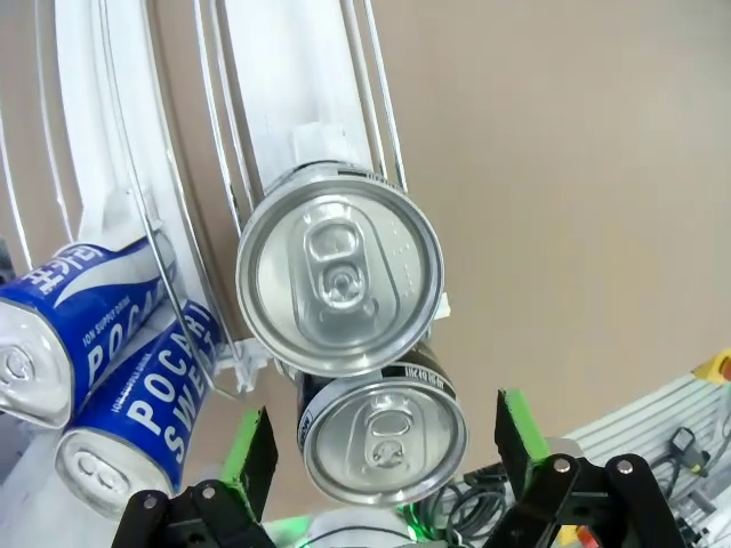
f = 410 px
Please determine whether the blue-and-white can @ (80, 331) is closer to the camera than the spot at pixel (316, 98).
Yes.
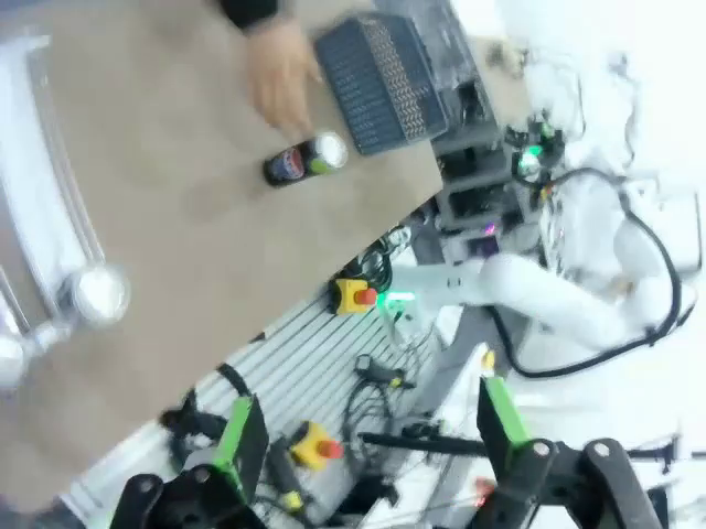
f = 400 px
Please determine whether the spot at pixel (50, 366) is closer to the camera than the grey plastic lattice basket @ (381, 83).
Yes.
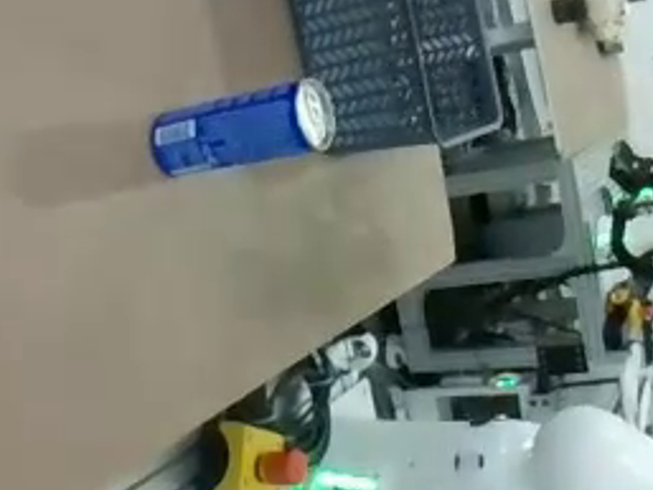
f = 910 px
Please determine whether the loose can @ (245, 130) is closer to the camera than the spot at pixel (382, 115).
Yes.
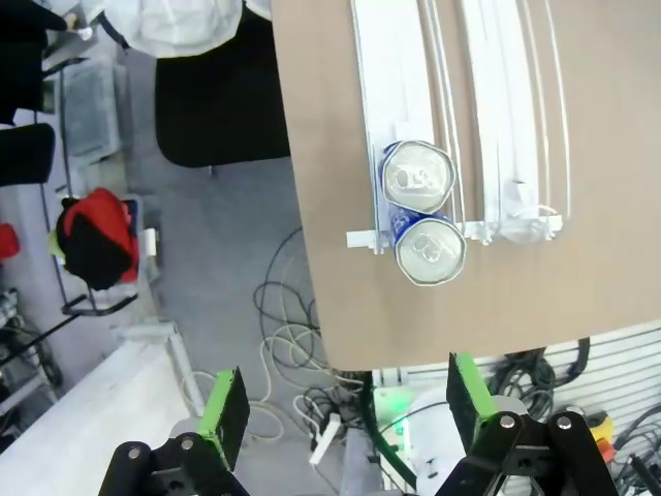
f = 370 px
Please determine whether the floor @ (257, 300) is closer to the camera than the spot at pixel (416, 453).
No.
